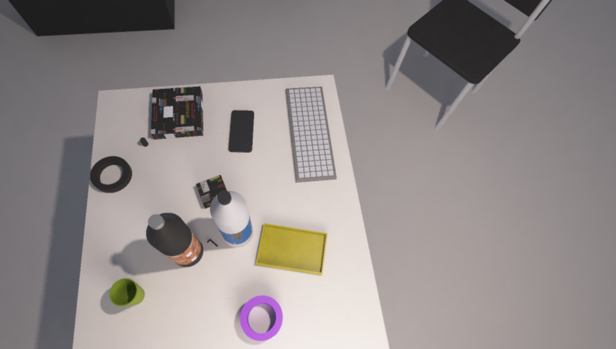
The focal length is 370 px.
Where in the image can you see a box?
(176, 113)

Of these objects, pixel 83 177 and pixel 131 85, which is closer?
pixel 83 177

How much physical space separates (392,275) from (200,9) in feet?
6.572

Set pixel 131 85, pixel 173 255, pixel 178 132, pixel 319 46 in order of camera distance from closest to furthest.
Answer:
pixel 173 255 < pixel 178 132 < pixel 131 85 < pixel 319 46

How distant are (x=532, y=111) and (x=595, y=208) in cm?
64.5

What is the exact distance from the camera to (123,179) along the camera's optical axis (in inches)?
44.41

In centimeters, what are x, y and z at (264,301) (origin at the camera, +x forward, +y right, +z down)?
(99.2, -11.5, 33.8)

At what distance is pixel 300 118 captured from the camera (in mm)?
1267

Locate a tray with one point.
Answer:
(292,249)

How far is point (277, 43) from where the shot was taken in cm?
233.8

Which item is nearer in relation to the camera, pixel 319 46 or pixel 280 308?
pixel 280 308

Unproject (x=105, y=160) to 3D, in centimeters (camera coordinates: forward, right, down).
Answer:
(114.9, -62.5, -4.4)

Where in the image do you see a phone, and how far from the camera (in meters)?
(241, 131), 1.241 meters

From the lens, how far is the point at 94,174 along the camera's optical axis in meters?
1.128

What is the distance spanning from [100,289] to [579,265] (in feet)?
7.011

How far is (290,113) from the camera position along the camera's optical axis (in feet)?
4.182

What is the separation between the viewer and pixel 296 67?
2.272 m

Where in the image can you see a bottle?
(173, 239)

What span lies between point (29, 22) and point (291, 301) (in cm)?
226.0

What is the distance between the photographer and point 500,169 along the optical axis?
208.1 cm

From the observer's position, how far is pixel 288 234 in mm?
1115
